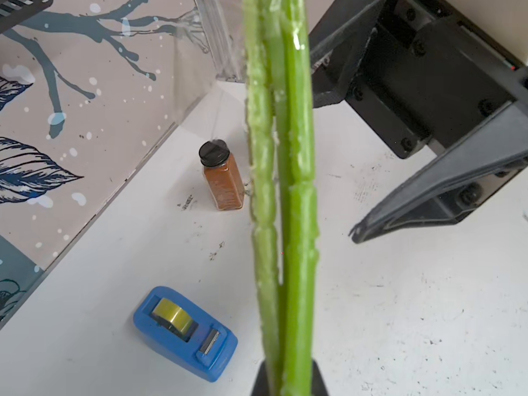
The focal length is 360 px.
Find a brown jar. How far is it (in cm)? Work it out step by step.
Pixel: (218, 160)
Endpoints: (211, 141), (234, 209)
Size in the image = sqrt((234 - 211)^2 + (209 - 141)^2) = 72 px
Actual size ≈ 11.2 cm
Distance from the camera = focal length * actual size / size in the image = 360 * 11.2 / 72 = 56.0 cm
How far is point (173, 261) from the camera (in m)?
0.535
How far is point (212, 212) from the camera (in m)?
0.590
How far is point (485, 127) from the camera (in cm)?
14.1
